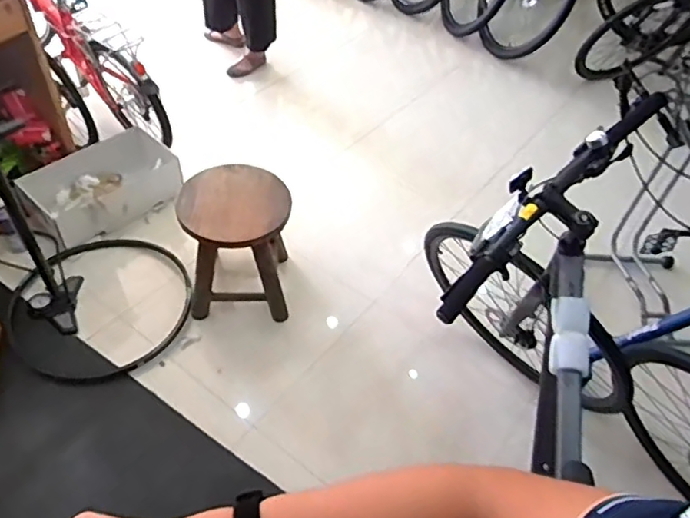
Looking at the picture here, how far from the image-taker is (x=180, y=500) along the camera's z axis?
4.795 ft

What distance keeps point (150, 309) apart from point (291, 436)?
688 mm

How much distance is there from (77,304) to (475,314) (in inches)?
53.51

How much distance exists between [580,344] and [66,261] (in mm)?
1775

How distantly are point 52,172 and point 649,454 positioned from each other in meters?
2.473

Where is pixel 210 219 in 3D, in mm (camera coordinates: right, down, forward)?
(-407, -120, 1723)

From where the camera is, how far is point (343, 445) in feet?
5.482

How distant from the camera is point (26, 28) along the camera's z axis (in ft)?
6.008

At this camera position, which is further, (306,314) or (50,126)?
(50,126)

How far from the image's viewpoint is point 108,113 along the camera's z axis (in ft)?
8.425

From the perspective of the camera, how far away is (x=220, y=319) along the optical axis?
197.4 centimetres

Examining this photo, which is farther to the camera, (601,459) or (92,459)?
(601,459)

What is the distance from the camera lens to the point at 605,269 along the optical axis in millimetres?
2201

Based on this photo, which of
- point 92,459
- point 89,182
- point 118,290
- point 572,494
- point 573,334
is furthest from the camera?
point 89,182

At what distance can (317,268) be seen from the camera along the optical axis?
213.4cm

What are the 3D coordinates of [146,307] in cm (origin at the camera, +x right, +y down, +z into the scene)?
(-69.1, 16.7, 198.4)

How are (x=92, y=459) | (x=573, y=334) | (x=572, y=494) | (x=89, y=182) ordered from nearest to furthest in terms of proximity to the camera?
1. (x=572, y=494)
2. (x=573, y=334)
3. (x=92, y=459)
4. (x=89, y=182)

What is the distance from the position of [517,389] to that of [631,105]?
915 millimetres

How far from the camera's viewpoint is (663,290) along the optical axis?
7.018 feet

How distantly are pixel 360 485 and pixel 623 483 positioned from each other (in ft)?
5.160

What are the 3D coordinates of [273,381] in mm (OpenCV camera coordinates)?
(-224, 386, 1795)

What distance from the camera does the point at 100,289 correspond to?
6.559 ft

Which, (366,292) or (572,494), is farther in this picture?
(366,292)
